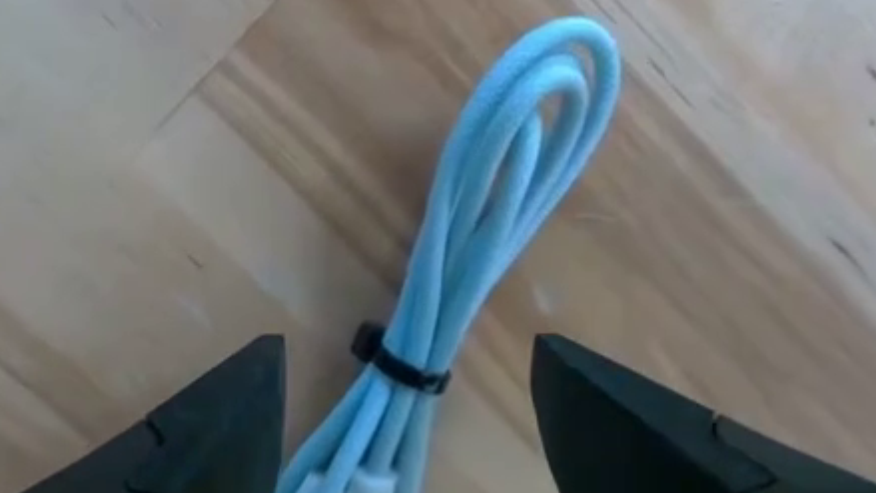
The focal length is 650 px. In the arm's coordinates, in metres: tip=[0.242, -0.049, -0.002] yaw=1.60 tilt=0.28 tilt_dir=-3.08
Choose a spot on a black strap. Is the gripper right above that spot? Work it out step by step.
Black strap: pixel (370, 350)
Going straight down, the gripper lands at: (420, 358)
Error right in the image ≈ -0.009 m
Error up in the image ≈ 0.001 m
Image right, in the arm's axes = (cos(yaw), sin(yaw)) = (cos(1.60), sin(1.60)) = (-0.029, 1.000)
Image up, in the arm's axes = (-sin(yaw), cos(yaw)) = (-1.000, -0.029)
Move = error right · image right + error up · image up = -0.009 · (-0.029, 1.000) + 0.001 · (-1.000, -0.029) = (-0.001, -0.009) m
New position = tip + move = (0.242, -0.049) + (-0.001, -0.009) = (0.241, -0.058) m
Distance to move = √((-0.001)² + (-0.009)²) = 0.009 m
Lined up (within 0.02 m)? 0.009 < 0.02, so yes
